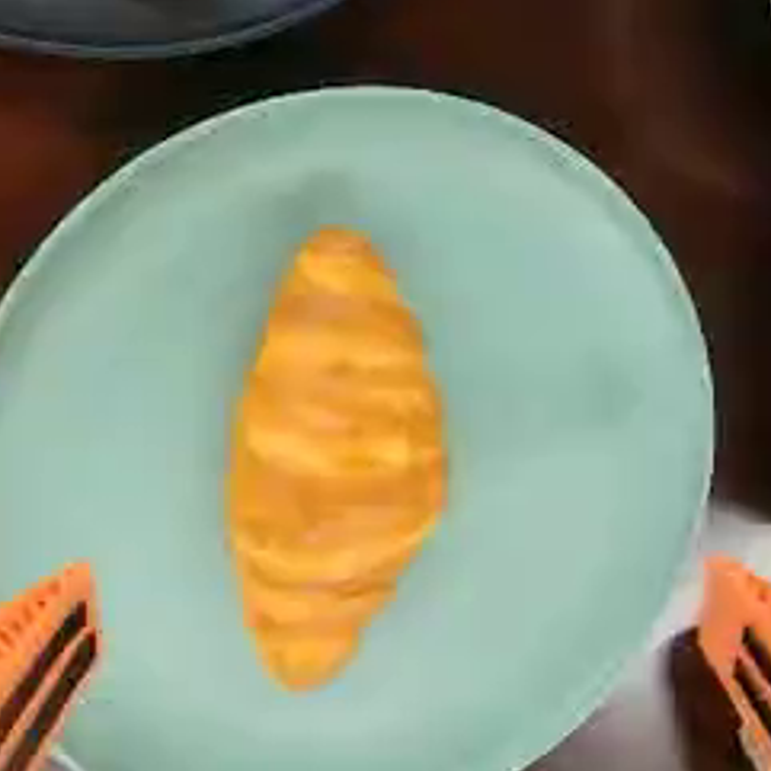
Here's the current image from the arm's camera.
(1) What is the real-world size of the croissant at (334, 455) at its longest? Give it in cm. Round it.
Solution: It comes to about 14 centimeters.
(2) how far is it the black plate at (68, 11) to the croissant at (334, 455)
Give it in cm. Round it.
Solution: roughly 14 centimeters
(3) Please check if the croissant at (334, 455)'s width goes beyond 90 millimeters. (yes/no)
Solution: No.
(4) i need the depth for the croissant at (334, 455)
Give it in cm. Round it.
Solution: Depth: 22 centimeters.
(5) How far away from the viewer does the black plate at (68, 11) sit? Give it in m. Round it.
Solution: 0.20 meters, roughly.
